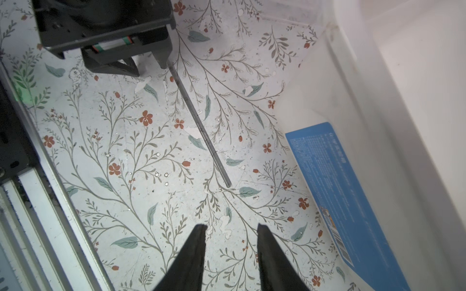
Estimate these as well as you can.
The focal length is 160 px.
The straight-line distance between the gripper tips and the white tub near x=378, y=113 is 95 mm.
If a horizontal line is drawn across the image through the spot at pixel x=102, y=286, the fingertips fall above it.
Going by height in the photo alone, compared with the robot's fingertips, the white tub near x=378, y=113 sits higher.
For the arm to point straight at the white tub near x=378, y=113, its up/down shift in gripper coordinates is 65 mm up.
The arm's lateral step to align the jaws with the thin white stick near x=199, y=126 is 43 mm left.
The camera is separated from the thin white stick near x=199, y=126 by 237 mm.
